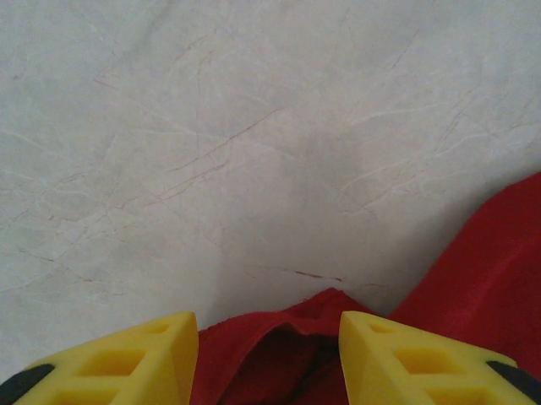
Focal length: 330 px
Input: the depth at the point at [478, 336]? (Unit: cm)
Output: 10.5 centimeters
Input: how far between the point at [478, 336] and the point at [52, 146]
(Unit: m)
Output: 0.168 meters
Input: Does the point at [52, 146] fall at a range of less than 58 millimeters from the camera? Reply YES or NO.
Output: NO
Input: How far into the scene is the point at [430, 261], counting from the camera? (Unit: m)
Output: 0.115 meters
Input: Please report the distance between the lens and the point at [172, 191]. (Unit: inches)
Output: 4.9 inches
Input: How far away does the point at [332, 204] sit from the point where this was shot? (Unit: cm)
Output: 11.7 centimeters
